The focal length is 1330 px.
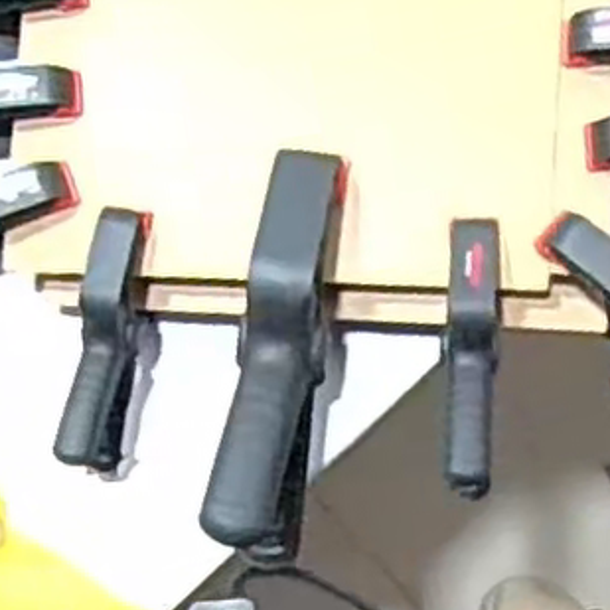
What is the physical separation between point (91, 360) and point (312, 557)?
751 mm

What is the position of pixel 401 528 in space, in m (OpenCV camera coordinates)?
(0.096, 0.222, 1.313)

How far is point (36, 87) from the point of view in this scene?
0.578 meters

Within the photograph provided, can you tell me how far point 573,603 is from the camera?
4.395 feet

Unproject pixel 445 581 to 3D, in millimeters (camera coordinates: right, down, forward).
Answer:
(141, 279, 1331)

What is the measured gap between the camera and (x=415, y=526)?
4.332 feet

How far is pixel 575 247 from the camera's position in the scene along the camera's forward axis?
0.544 m

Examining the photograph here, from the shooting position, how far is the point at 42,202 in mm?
580

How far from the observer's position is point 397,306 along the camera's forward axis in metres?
0.580

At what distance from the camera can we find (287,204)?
54.3 centimetres

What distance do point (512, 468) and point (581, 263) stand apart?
2.746 feet

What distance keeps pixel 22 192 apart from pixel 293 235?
130mm

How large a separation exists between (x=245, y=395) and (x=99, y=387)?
7.3cm

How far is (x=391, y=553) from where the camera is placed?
1313 mm

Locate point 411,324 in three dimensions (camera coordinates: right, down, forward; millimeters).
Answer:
(46, 9, 581)

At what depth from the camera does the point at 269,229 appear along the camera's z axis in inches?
21.24
